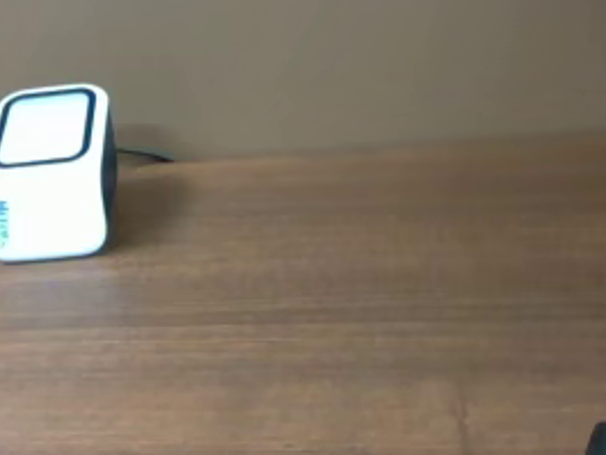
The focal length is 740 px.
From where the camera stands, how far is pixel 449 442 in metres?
0.345

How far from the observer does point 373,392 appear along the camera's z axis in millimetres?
375

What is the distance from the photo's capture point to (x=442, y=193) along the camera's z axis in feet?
1.806

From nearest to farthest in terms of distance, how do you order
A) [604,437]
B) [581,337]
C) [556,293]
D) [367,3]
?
[604,437] < [581,337] < [556,293] < [367,3]

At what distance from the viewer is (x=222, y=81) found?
60.1cm

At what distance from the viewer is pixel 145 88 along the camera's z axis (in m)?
0.602

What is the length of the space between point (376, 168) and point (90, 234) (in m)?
0.231

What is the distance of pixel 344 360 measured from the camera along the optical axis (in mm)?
397

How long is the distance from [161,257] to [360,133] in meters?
0.215

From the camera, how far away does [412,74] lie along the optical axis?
60.0 cm

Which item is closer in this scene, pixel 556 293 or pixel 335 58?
pixel 556 293

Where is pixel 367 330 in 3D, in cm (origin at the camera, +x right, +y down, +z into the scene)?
(3.4, 5.6, 41.9)

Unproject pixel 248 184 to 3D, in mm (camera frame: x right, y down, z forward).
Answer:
(-45, -35, 588)

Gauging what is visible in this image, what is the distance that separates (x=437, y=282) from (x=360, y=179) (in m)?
0.146

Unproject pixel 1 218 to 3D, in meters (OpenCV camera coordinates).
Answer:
(-0.205, -0.006, 0.485)

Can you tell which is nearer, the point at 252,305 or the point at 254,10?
the point at 252,305

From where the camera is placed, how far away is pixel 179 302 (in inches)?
17.75

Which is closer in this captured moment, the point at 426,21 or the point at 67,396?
the point at 67,396

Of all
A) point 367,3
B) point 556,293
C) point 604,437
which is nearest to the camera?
point 604,437

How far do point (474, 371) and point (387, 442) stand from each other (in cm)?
6.6

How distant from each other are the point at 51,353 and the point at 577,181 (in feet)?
1.250

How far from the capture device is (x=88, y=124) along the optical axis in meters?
0.522

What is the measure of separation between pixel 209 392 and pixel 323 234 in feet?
0.543
